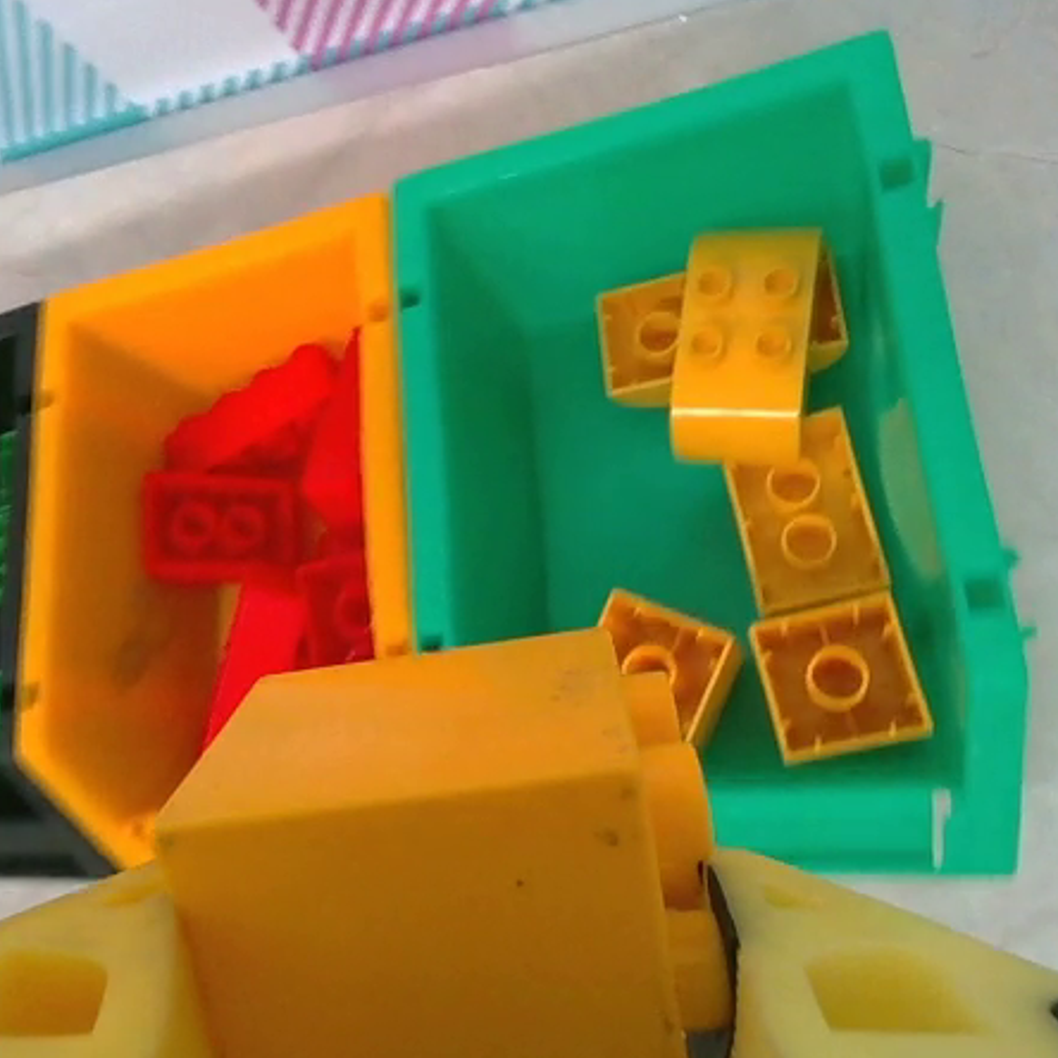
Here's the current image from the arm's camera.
Not the pixel distance, the real one: how far is the orange bin near 144,346 from the yellow-orange lego near 832,663? Answer: 0.224 m.
the yellow-orange lego near 832,663, width Answer: 0.031 m.
For my depth test, please say which of the yellow-orange lego near 832,663 and the red lego near 213,527 is the farther object. Answer: The red lego.
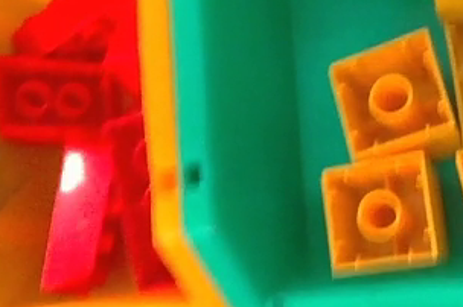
Not the pixel distance, the real one: how far is the red lego near 51,102 from the orange brick near 389,87? Answer: 0.147 m.
the orange brick near 389,87, width Answer: 0.033 m.
For my depth test, please say which of the red lego near 51,102 and the orange brick near 389,87 is the farther object. Answer: The red lego.
